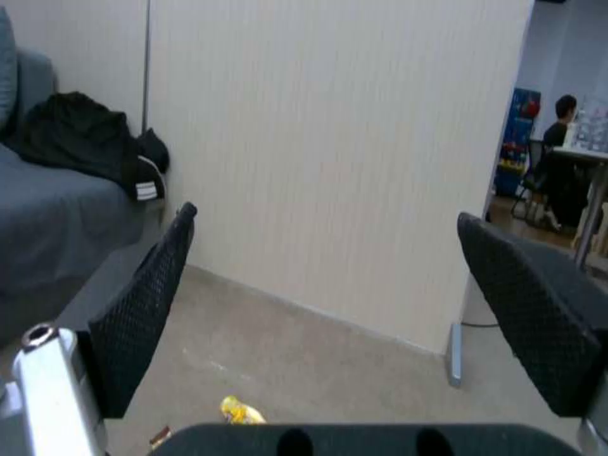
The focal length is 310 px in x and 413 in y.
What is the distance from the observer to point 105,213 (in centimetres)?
96.8

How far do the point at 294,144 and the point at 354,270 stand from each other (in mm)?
415

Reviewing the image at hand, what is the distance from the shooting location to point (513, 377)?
3.617 ft

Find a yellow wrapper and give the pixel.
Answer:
[241, 412]

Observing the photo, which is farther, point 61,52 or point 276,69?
point 61,52

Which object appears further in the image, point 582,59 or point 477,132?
point 582,59

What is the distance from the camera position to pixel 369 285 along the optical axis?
116.2 centimetres

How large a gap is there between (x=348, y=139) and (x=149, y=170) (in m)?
0.752

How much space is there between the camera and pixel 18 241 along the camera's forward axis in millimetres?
723

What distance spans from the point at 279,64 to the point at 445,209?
0.694 m

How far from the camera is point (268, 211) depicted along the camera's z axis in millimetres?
1209

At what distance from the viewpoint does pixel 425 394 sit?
93.9cm

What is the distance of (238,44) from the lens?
1.129m

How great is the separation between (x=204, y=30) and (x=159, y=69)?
0.736 ft

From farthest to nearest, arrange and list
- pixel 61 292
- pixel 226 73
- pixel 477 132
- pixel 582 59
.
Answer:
pixel 582 59 > pixel 226 73 > pixel 477 132 > pixel 61 292

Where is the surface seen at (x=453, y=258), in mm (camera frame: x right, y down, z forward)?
(516, 76, 1078)

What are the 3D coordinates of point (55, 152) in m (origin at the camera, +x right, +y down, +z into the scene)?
(-0.845, -0.195, 1.037)

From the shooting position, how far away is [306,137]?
3.711ft
